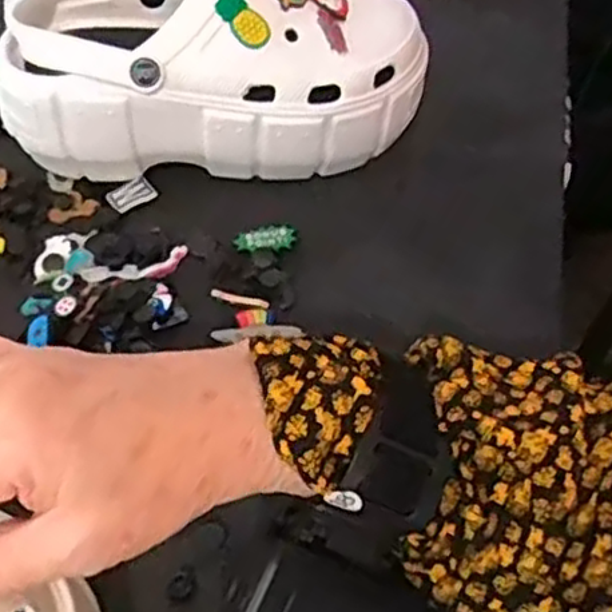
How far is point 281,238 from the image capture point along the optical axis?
1.486 feet

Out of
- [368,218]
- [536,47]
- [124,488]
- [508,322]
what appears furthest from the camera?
[536,47]

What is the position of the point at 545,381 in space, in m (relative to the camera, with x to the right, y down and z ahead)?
(0.092, 0.028, 0.317)

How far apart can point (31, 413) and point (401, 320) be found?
0.750ft

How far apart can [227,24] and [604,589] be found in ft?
1.068

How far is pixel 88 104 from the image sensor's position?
0.438 m

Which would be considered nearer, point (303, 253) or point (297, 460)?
point (297, 460)

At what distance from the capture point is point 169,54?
43.5cm

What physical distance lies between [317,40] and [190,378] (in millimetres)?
253

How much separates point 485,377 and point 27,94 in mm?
291

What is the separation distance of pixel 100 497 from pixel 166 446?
0.076ft

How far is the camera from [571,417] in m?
0.299

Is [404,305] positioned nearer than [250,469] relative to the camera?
No

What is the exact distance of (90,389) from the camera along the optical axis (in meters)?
0.250

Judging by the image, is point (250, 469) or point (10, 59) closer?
point (250, 469)

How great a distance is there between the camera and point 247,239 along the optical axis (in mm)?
453

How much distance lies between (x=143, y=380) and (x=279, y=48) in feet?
0.825

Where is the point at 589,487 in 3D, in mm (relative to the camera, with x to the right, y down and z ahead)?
(102, 64, 302)

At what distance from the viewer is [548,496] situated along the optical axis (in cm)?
28.6

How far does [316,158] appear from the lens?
18.77 inches

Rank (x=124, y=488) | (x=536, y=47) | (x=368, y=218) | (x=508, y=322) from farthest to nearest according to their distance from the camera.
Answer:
1. (x=536, y=47)
2. (x=368, y=218)
3. (x=508, y=322)
4. (x=124, y=488)

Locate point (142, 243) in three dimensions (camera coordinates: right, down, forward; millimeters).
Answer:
(-92, -36, 457)

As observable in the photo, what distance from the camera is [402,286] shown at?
0.442 meters
